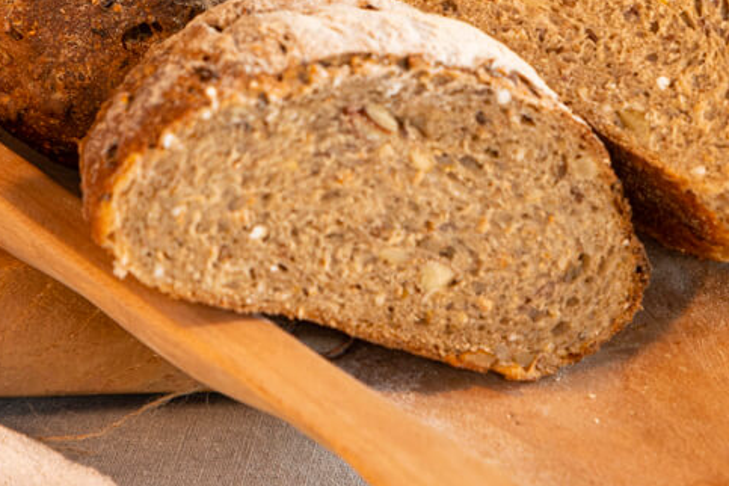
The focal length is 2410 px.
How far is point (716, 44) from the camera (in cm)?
55.7
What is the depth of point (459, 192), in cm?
53.3
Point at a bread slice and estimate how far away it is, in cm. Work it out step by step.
Location: (367, 183)
Opposite edges: (106, 109), (645, 264)
Apparent size = √((645 − 106)² + (264 − 109)²) = 561 px
Actual size ≈ 12.3 cm
Distance = focal length × actual size ÷ apparent size = 2410 × 12.3 ÷ 561 = 52.8 cm
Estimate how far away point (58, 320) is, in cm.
59.3
